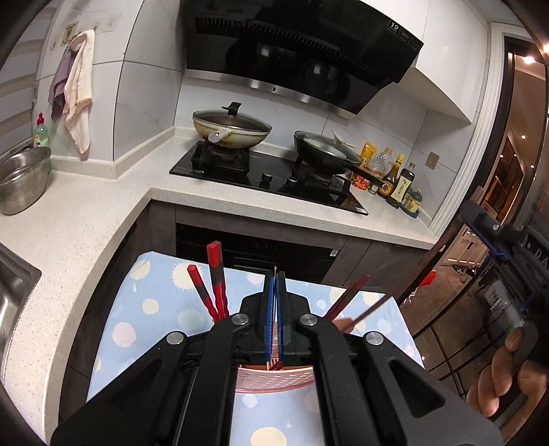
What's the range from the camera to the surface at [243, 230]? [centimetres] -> Around 65.9 centimetres.
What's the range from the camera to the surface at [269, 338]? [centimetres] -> I'd estimate 7.4 centimetres.
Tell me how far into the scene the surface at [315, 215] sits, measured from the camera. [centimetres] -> Around 66.2 centimetres.
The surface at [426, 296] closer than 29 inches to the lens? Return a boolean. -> False
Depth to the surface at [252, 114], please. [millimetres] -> I'd say 971 millimetres.
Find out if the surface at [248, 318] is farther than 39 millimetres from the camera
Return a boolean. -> True
